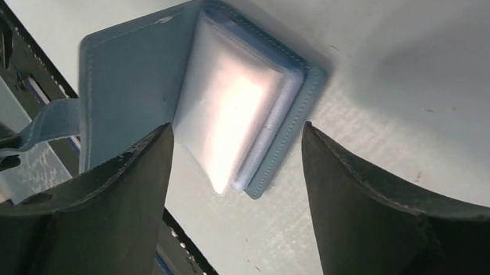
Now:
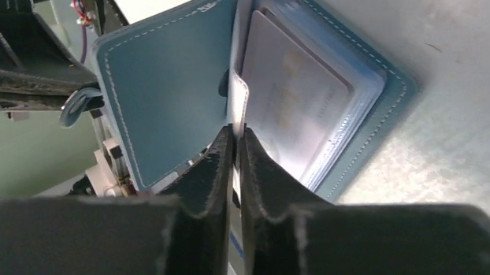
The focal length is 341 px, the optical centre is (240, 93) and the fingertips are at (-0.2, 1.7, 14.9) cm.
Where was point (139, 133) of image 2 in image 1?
[103, 124]
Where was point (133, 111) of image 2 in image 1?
[101, 104]
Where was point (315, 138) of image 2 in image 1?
[253, 127]
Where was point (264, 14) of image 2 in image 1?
[208, 31]
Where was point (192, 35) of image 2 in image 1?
[152, 40]
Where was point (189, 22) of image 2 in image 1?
[151, 30]
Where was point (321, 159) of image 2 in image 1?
[255, 151]
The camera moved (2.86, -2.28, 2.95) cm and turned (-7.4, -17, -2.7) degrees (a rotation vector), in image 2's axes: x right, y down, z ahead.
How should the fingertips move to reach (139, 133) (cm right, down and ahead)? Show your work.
Match in image 1: (103, 124)
Lens distortion: small
Without the rotation = (103, 124) rotated by (7.4, 17, 2.7) degrees = (211, 75)
Disparity in x = 211 − 139 = 72 px
Pixels from centre = 211 − 240 = -29 px
Depth = (focal length × move right − pixels from centre × move ahead) / disparity = (341 × 2.86 − (-29) × 2.95) / 72 = (975.26 − (-85.55)) / 72 = 1060.81 / 72 = 14.7 cm
Right of the camera = (x − centre x) × depth / focal length = (139 − 240) × 14.7 / 341 = -4.4 cm
Down from the camera = (y − centre y) × depth / focal length = (133 − 93) × 14.7 / 341 = 1.7 cm
From the fingertips = (right, down, depth) − fingertips = (-4.4, 1.7, 14.7) − (-0.2, 1.7, 14.9) = (-4.2, 0.0, -0.2) cm
Would closing now pinch that exact spot? maybe
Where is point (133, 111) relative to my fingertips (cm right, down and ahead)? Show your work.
Match in image 1: (101, 104)
Lens distortion: small
Without the rotation = (101, 104) rotated by (7.4, 17, 2.7) degrees = (209, 56)
Disparity in x = 209 − 133 = 76 px
Pixels from centre = 209 − 240 = -31 px
Depth = (focal length × move right − pixels from centre × move ahead) / disparity = (341 × 2.86 − (-31) × 2.95) / 76 = (975.26 − (-91.45)) / 76 = 1066.71 / 76 = 14.0 cm
Right of the camera = (x − centre x) × depth / focal length = (133 − 240) × 14.0 / 341 = -4.4 cm
Down from the camera = (y − centre y) × depth / focal length = (111 − 93) × 14.0 / 341 = 0.7 cm
From the fingertips = (right, down, depth) − fingertips = (-4.4, 0.7, 14.0) − (-0.2, 1.7, 14.9) = (-4.2, -1.0, -0.9) cm
Would closing now pinch that exact spot? maybe
